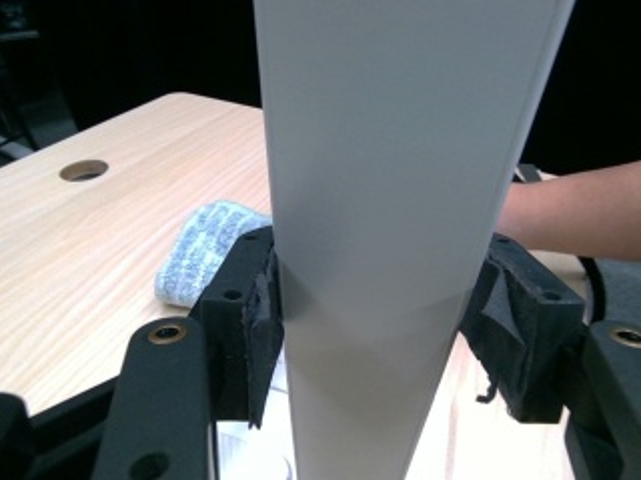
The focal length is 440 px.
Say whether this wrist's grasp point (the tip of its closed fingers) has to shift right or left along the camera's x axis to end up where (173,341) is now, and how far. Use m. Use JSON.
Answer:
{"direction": "left", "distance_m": 0.037}

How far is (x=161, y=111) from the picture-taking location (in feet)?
2.05

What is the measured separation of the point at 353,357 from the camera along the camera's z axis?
107 millimetres

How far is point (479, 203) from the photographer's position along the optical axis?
7.6 centimetres

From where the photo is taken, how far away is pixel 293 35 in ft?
0.21

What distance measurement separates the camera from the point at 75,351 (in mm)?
297

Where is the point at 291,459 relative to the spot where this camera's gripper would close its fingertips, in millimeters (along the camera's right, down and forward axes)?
(-30, 114, 127)

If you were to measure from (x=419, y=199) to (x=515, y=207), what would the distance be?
263 mm

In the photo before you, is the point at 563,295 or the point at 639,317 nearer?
the point at 563,295

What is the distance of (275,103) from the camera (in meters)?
0.07

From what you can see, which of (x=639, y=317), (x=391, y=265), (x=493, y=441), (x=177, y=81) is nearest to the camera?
(x=391, y=265)

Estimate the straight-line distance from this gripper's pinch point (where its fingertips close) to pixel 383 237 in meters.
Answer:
0.03

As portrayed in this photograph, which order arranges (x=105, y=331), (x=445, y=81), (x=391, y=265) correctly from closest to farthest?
(x=445, y=81), (x=391, y=265), (x=105, y=331)

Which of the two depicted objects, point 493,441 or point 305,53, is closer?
point 305,53

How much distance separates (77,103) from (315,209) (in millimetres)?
1490

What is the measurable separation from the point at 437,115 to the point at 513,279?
36 mm

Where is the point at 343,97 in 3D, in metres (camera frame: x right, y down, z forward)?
(0.004, -0.023, 0.068)

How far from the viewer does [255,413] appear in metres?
0.08

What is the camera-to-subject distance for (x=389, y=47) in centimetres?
6.3

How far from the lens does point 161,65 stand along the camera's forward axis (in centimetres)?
134.5

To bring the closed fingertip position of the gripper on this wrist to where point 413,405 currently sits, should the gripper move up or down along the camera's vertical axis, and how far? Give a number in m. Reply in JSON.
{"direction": "down", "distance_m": 0.038}

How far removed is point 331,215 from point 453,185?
0.90 inches

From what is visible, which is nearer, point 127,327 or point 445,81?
point 445,81

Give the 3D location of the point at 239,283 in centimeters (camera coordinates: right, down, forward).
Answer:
(-1.5, 0.8, 8.2)

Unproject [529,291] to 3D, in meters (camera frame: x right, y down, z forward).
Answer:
(0.037, 0.009, 0.075)

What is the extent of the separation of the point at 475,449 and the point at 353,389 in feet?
0.56

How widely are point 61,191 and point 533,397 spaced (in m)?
0.49
